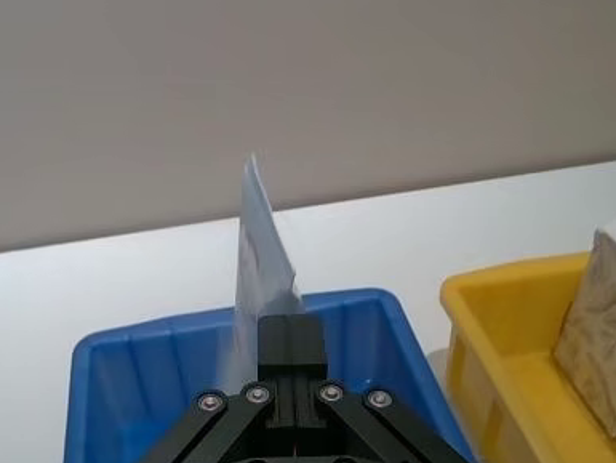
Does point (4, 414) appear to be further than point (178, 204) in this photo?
No

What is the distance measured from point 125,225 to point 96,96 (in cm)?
11.8

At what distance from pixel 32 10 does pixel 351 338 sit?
29.6 centimetres

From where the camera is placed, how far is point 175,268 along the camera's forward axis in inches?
19.02

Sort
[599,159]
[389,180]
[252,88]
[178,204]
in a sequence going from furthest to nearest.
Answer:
[599,159], [389,180], [178,204], [252,88]

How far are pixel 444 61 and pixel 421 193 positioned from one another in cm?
11.7

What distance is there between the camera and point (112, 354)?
0.347 meters

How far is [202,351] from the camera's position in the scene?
36.0cm

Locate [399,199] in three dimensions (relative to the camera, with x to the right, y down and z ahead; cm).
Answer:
(8.0, -2.8, 56.7)

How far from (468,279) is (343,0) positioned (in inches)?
8.88

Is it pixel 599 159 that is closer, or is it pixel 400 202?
pixel 400 202

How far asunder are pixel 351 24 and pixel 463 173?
0.193m

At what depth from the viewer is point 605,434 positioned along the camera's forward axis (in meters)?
0.366

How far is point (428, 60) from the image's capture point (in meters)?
0.514

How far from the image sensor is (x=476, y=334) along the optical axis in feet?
1.110

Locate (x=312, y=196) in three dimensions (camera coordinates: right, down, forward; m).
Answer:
(0.004, -0.031, 0.563)

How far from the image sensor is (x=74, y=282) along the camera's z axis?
469mm

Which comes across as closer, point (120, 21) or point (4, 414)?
point (4, 414)

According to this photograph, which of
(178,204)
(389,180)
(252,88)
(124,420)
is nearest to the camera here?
(124,420)

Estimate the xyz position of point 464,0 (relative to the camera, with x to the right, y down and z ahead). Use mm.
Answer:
(119, -175, 492)

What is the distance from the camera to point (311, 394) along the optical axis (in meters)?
0.155

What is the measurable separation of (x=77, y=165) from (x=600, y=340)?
15.01 inches

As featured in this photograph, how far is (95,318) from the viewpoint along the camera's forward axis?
442mm
